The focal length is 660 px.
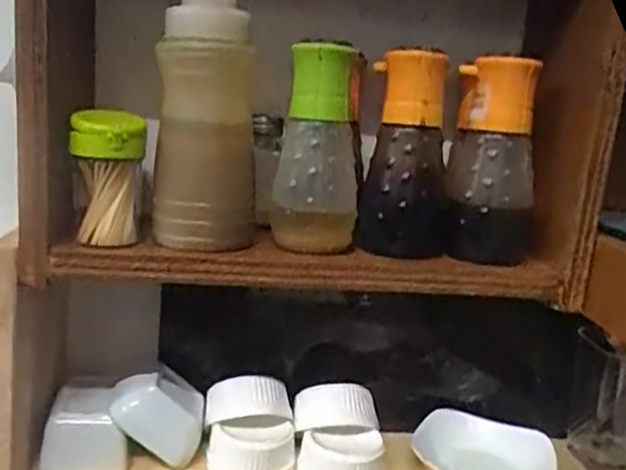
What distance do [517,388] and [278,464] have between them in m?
0.257

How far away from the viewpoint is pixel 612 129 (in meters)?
0.431

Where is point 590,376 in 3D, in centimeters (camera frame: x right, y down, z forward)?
(24.6, 12.6, 58.6)

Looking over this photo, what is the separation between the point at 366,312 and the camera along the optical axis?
1.896 ft

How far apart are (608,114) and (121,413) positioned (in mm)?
402

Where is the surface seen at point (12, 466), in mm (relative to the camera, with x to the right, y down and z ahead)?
(-205, 158, 450)

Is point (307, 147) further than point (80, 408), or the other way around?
point (80, 408)

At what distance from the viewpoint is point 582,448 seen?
0.580 metres

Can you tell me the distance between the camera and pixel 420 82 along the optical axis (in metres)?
0.436

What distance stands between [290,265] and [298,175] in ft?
0.203

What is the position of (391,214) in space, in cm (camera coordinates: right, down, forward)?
(5.4, -1.4, 45.1)

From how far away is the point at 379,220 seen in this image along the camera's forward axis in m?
0.456

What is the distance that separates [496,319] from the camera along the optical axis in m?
0.591

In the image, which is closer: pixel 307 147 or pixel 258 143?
pixel 307 147

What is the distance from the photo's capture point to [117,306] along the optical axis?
1.695ft

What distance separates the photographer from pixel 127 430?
1.648ft

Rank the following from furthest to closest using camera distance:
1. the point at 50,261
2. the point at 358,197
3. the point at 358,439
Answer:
the point at 358,439, the point at 358,197, the point at 50,261

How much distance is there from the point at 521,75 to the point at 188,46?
0.219 meters

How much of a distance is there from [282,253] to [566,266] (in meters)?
0.194

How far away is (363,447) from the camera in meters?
0.503

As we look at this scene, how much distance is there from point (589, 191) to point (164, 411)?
0.346 m

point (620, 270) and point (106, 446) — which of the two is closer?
point (620, 270)

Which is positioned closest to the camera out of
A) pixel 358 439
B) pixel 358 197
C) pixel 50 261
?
pixel 50 261
